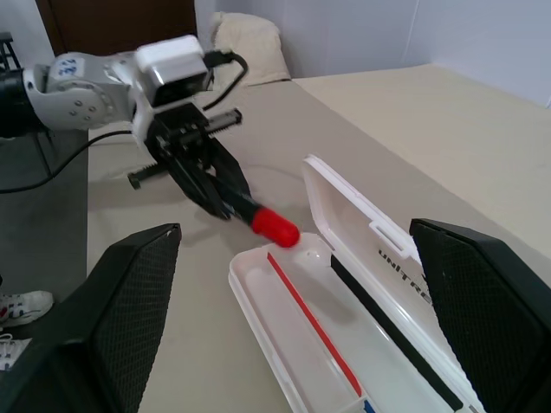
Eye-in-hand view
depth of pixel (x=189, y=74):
22.5 cm.
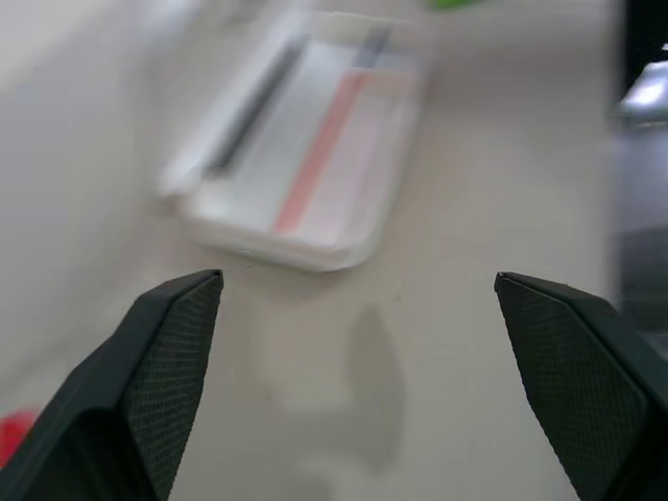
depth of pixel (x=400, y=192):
19.9 cm.
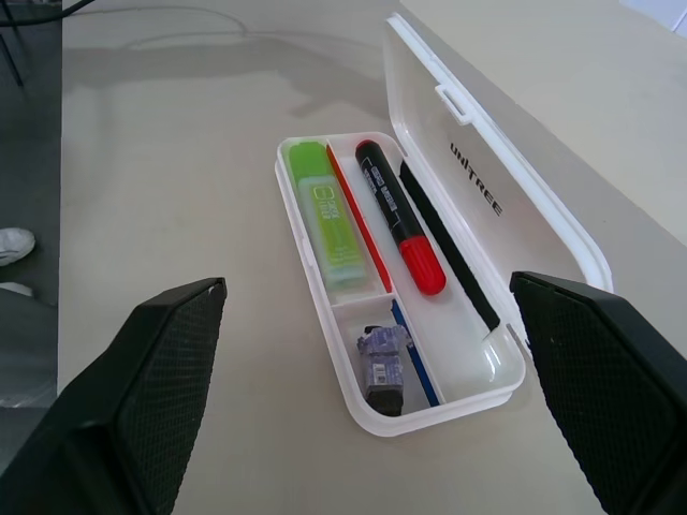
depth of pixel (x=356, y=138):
31.2 cm.
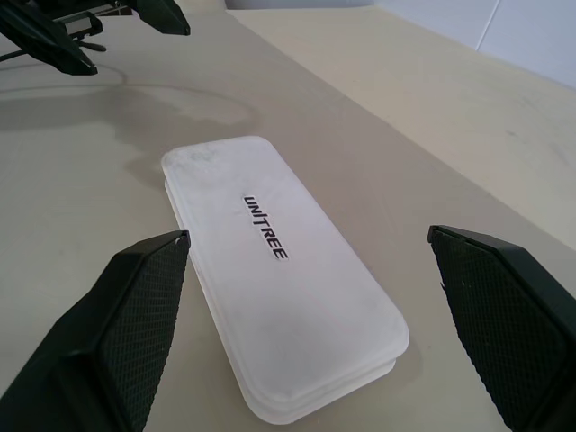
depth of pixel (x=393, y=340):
17.4 cm.
